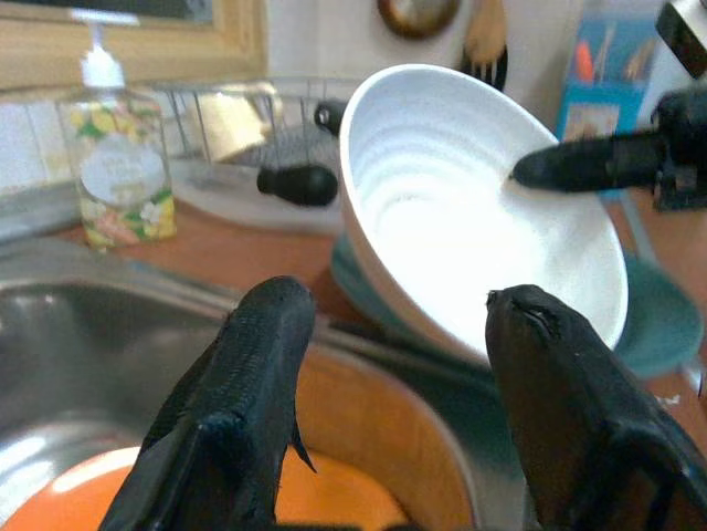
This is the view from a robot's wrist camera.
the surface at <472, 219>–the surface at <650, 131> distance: 0.102 m
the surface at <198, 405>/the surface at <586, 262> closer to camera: The surface at <198, 405>
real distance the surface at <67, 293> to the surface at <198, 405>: 0.338 m
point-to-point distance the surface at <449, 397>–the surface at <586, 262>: 0.112 m
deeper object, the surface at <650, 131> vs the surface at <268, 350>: The surface at <650, 131>
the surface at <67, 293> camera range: 0.336 m
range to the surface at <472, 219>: 0.274 m
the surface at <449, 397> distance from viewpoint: 0.245 m
